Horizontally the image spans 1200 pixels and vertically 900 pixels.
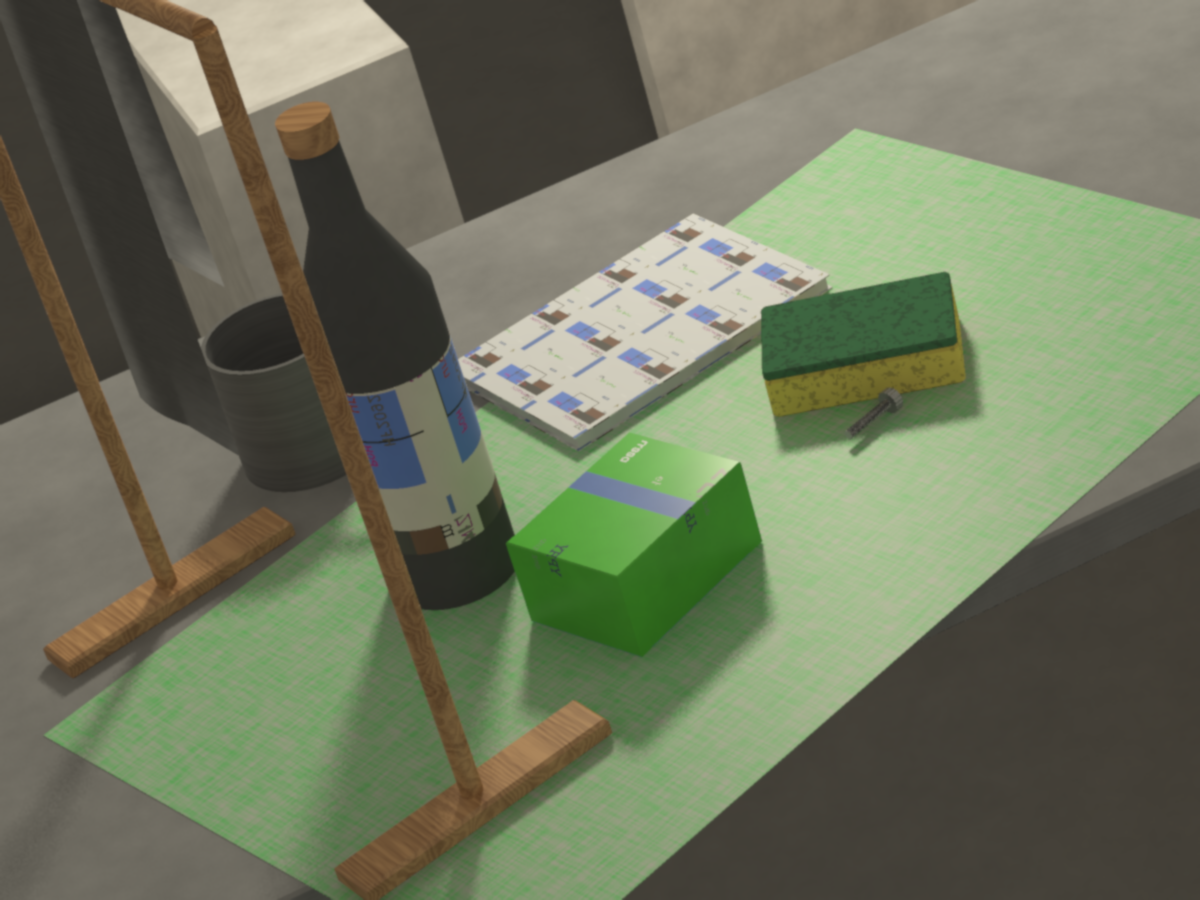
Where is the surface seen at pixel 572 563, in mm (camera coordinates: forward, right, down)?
(1758, -15, 61)

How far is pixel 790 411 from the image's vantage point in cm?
192.0

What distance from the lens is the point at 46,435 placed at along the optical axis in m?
2.116

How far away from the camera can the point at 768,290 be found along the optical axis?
2023 millimetres

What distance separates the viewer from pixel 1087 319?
192.9 cm

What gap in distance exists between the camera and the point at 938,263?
2.020m

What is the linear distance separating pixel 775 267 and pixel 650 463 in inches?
10.60

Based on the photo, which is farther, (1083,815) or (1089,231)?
(1083,815)

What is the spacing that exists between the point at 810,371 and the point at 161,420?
1.462 feet

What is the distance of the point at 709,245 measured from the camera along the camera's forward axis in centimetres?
208.5

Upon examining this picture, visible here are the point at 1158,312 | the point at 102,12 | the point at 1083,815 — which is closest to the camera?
the point at 102,12

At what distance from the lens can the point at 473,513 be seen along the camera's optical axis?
182.4 cm

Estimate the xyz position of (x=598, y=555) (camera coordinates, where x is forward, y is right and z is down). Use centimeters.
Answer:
(175.7, -0.1, 5.6)

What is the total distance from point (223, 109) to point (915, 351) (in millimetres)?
563

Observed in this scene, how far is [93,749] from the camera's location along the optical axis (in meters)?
1.823

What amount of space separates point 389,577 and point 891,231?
0.574 metres

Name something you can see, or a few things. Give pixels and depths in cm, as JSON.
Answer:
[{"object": "bottle", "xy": [398, 377], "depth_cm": 176.4}, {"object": "box", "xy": [635, 543], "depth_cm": 175.8}]

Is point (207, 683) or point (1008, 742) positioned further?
point (1008, 742)
